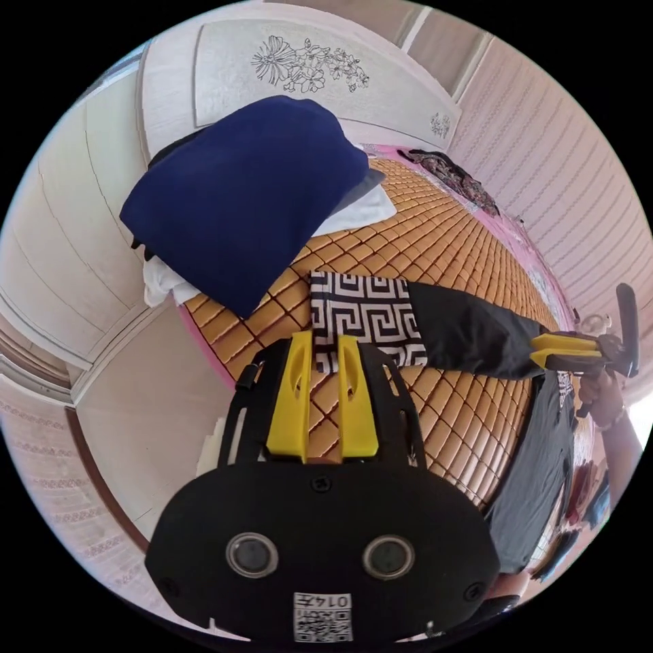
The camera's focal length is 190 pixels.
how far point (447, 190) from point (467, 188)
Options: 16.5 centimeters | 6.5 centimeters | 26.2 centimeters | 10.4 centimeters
26.2 centimeters
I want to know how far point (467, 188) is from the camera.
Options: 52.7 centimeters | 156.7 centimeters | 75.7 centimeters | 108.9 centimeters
75.7 centimeters
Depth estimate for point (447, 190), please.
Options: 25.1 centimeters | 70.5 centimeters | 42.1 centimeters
70.5 centimeters
